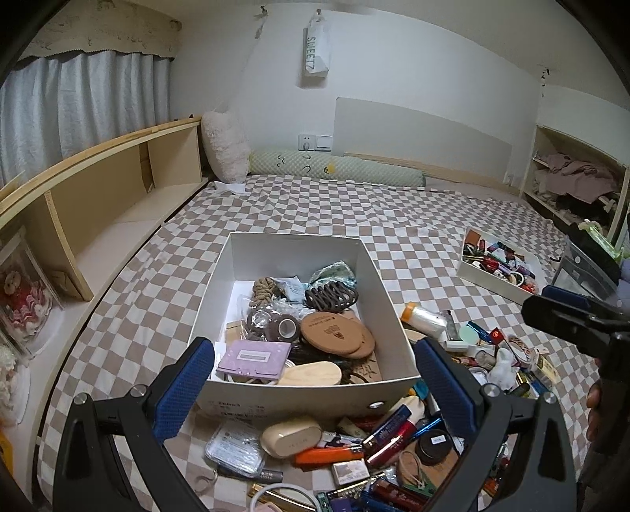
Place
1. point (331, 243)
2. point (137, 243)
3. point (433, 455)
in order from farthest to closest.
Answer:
point (137, 243) → point (331, 243) → point (433, 455)

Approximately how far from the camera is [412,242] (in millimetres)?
683

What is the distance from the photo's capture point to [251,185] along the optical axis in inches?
37.10

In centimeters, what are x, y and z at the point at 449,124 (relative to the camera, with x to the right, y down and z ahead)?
(76.6, -81.5, 101.6)

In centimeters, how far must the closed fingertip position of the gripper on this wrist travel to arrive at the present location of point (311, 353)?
22.0

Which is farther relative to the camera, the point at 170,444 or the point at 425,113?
the point at 425,113

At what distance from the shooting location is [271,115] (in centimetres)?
102.9

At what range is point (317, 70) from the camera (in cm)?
80.5

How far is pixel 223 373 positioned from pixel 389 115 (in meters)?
1.297

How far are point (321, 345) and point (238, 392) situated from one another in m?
0.138

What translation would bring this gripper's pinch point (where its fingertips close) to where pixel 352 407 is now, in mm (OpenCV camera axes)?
(50, 135, 130)

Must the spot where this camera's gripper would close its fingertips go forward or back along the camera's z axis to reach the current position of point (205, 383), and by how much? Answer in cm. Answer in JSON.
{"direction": "forward", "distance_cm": 7.7}

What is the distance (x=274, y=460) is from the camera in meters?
0.231

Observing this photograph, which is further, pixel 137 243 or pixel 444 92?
pixel 444 92

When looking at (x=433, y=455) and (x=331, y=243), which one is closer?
(x=433, y=455)

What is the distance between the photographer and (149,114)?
2.427 ft

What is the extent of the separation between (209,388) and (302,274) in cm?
33.4

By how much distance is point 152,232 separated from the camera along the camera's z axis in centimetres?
58.9

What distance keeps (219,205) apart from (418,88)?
1146mm

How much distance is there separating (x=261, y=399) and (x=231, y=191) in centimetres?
81.7

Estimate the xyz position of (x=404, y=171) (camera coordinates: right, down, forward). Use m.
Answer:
(0.472, -0.503, 1.105)

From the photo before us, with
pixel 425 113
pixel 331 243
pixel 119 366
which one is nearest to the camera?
pixel 119 366

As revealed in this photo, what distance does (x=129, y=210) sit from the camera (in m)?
0.699

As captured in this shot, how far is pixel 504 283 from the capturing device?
0.487m

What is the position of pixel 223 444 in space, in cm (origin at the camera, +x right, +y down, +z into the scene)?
(-10.9, 21.4, 22.4)

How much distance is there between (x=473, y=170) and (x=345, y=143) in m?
0.840

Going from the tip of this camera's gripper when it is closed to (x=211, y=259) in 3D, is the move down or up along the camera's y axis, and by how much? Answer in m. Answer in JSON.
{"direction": "up", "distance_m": 0.059}
